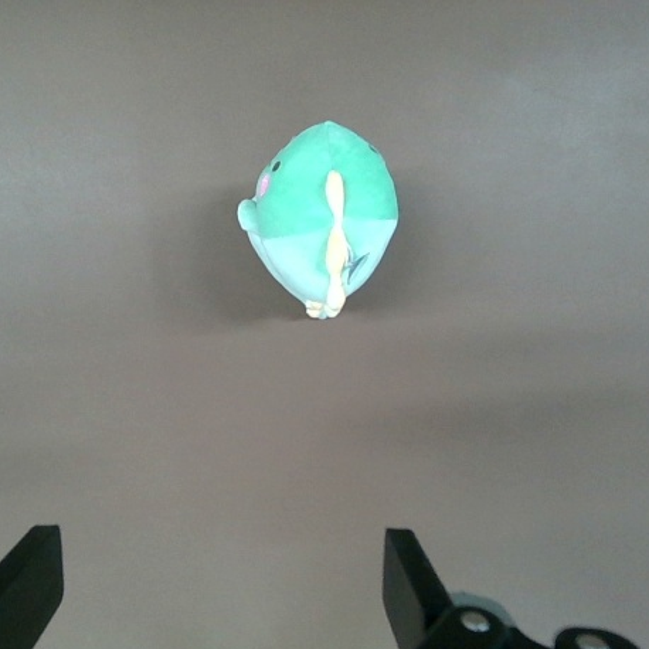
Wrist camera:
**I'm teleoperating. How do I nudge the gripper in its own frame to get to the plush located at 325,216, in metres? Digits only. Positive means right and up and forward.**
0.054, 0.120, 0.218

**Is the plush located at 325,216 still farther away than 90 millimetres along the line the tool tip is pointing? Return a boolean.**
true

